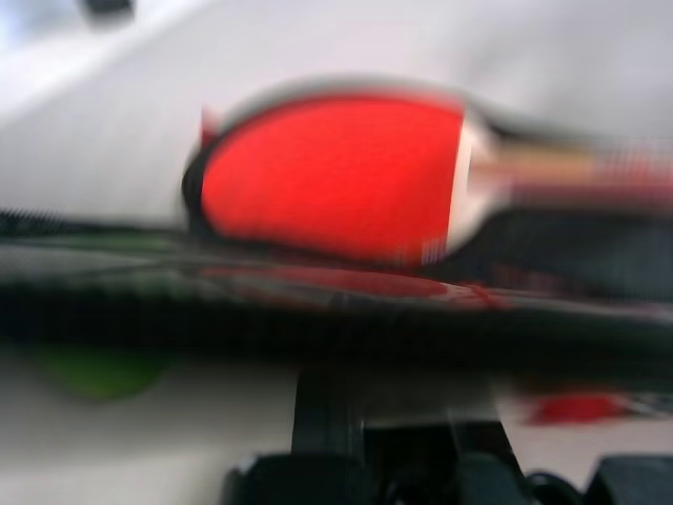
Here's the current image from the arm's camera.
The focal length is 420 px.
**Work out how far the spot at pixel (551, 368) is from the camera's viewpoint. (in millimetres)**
It's about 117 millimetres away.

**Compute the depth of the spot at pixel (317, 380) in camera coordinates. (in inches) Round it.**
3 inches.

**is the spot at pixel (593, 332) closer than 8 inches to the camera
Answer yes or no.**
yes

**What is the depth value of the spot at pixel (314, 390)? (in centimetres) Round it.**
The camera is 7 centimetres from the spot at pixel (314, 390).

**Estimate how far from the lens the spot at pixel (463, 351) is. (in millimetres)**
Looks like 105 millimetres.

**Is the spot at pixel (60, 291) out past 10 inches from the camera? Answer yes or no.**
no

